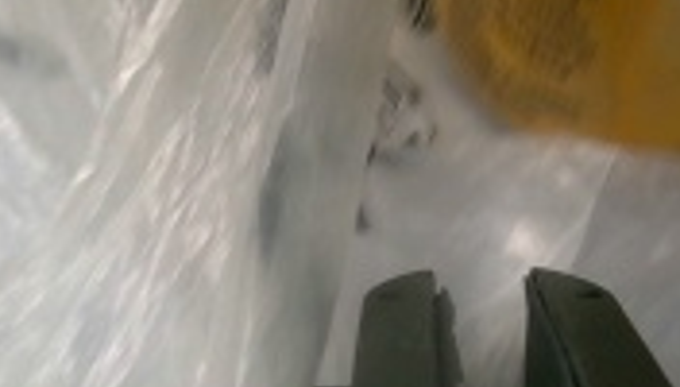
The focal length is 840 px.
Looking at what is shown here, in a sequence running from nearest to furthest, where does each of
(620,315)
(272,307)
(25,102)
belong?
1. (620,315)
2. (272,307)
3. (25,102)

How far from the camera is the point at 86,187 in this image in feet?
0.438

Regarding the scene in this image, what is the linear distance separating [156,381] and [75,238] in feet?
0.086

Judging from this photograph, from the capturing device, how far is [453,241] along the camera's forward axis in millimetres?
121

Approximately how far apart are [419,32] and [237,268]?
0.042 metres

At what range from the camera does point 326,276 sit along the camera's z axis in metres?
0.117

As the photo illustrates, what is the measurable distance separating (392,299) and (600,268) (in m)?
0.039

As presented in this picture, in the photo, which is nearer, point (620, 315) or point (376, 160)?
point (620, 315)

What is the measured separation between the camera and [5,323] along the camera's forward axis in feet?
0.426

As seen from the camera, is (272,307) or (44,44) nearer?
(272,307)

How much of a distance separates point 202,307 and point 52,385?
2.6 cm

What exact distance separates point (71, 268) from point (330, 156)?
0.145 feet

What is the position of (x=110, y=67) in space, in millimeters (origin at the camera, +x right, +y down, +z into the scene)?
(-36, -19, 137)

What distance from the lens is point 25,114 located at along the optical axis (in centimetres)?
13.9

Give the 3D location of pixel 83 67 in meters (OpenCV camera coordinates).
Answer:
(-0.040, -0.019, 0.138)

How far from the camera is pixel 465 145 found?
121mm

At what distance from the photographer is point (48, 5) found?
14.1cm

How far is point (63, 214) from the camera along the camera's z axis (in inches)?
5.25

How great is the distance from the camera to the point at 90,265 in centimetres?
12.9

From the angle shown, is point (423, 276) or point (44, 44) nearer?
point (423, 276)

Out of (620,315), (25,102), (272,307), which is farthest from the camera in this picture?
(25,102)

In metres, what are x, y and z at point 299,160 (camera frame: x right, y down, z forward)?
(-0.005, -0.004, 0.118)
